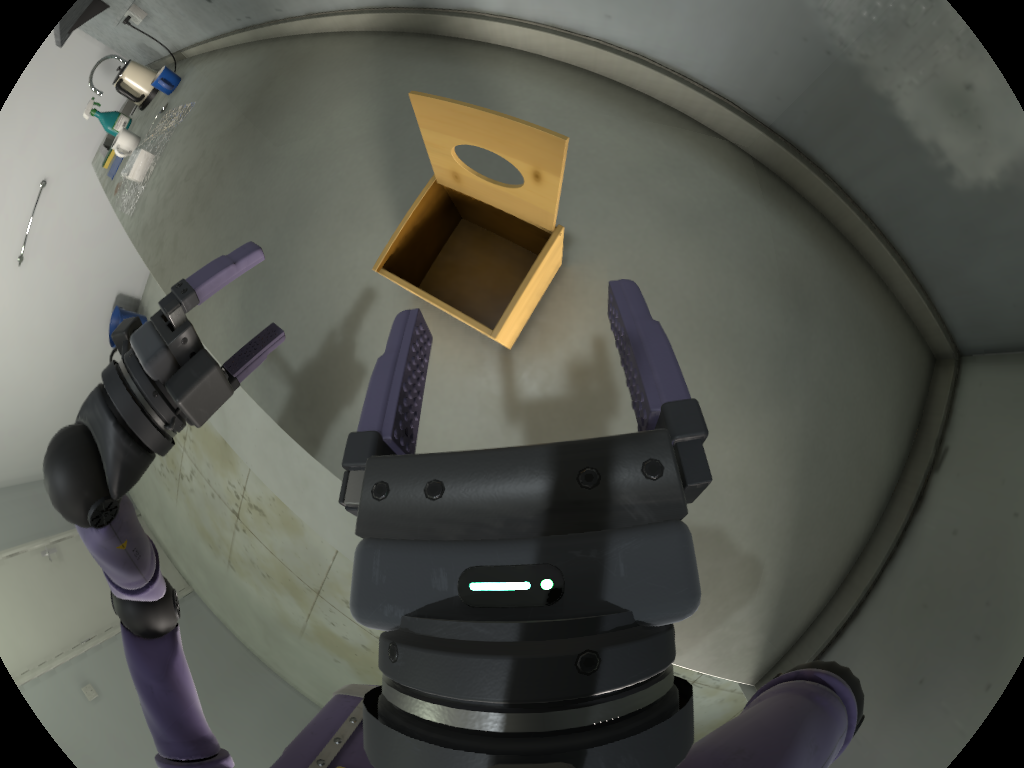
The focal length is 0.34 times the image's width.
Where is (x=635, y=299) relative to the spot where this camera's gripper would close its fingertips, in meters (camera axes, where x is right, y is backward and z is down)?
(0.039, 0.020, 0.000)

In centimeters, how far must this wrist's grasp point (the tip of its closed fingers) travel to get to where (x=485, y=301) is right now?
21.6

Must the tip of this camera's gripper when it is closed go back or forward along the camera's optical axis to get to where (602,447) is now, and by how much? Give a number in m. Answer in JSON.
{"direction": "back", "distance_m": 0.059}

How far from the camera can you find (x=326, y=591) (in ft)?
4.252

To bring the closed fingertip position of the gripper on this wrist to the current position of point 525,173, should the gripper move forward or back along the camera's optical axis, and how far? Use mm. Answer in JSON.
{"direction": "forward", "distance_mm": 66}

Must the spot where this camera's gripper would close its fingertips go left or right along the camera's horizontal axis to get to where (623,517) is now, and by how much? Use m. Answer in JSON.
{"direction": "right", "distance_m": 0.020}

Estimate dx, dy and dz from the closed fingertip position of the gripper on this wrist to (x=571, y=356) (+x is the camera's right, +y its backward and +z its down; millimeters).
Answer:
(56, -203, 1)

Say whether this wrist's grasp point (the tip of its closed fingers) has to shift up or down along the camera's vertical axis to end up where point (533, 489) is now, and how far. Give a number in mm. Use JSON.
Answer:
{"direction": "down", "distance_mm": 48}

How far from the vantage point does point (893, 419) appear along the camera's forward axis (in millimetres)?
277

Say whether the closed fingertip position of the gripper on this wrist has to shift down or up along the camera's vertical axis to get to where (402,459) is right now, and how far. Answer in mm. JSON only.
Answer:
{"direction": "down", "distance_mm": 45}

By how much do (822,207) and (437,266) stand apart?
0.485 m

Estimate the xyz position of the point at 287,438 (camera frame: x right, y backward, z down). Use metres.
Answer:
(-0.974, -1.291, 0.236)

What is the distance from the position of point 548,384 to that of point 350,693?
43.5 cm

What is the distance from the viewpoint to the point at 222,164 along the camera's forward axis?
1.282 feet

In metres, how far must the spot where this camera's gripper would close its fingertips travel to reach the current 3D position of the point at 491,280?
0.221

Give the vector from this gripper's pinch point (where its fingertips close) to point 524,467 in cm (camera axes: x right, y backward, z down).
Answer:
(0.1, 5.8, 4.5)

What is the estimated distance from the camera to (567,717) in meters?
0.032

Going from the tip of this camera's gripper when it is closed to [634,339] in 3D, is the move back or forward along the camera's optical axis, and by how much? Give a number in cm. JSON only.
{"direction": "back", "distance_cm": 2.9}

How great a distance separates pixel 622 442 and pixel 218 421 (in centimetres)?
200.9

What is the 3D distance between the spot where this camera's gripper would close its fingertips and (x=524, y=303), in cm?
14.9
